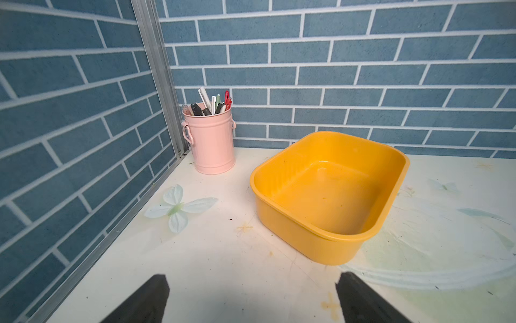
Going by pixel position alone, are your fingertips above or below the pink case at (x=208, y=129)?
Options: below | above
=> below
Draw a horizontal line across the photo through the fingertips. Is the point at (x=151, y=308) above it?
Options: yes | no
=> no
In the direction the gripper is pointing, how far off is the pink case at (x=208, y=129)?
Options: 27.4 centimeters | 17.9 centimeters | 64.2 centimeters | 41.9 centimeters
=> 27.4 centimeters
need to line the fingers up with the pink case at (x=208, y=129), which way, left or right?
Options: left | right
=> left
